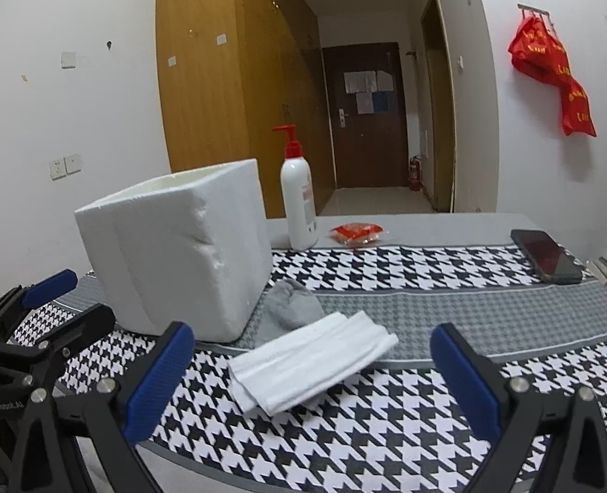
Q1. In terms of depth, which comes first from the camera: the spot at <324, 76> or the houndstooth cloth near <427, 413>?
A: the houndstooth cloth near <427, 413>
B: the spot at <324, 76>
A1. A

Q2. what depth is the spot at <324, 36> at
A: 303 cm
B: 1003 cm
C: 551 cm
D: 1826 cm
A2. A

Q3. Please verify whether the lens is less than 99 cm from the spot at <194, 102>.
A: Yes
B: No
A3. B

